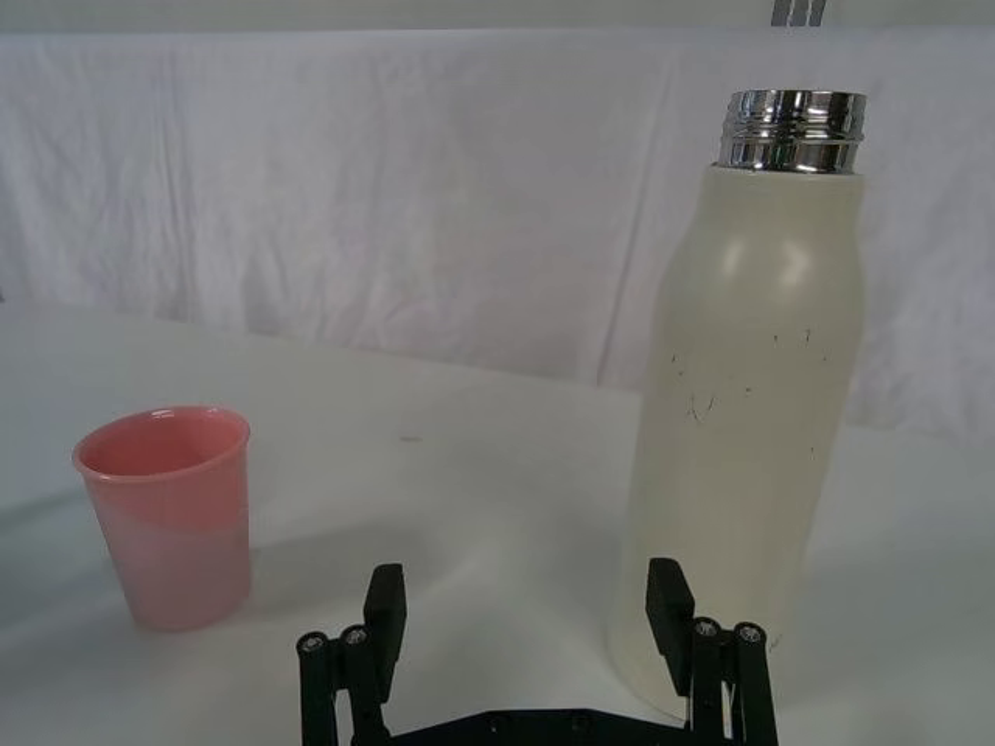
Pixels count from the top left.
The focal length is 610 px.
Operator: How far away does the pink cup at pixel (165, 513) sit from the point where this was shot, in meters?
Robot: 0.241 meters
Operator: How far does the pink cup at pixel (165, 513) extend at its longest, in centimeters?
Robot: 9.9 centimeters
